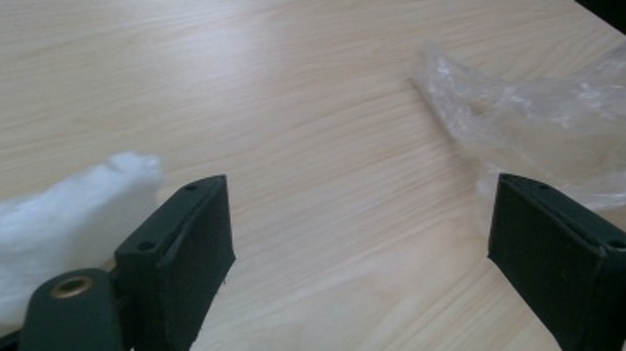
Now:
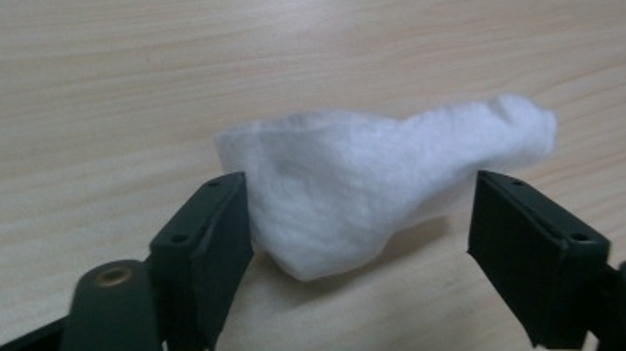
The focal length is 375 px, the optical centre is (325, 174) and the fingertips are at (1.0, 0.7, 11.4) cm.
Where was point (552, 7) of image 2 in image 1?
[300, 72]
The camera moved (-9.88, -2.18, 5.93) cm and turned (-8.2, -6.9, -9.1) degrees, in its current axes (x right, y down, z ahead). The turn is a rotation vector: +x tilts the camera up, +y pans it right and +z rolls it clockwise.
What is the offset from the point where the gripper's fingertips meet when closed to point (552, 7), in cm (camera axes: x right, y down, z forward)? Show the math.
Same point in image 1: (300, 72)
Lens distortion: small
With the camera's turn undone = (300, 72) rotated by (8.2, 6.9, 9.1) degrees = (367, 12)
Disparity in x = 367 - 552 = -185 px
Pixels from centre = 367 - 325 = 42 px
Depth = (focal length * move right - pixels from centre * move ahead) / disparity = (375 * (-9.88) - 42 * 5.93) / (-185) = (-3705 - 249.06) / (-185) = -3954.06 / (-185) = 21.4 cm
Right of the camera ≈ 13.2 cm
Down from the camera ≈ -9.6 cm
From the fingertips = (right, down, depth) - fingertips = (13.2, -9.6, 21.4) - (1.0, 0.7, 11.4) = (12.2, -10.3, 10.0) cm
Between the fingers? no
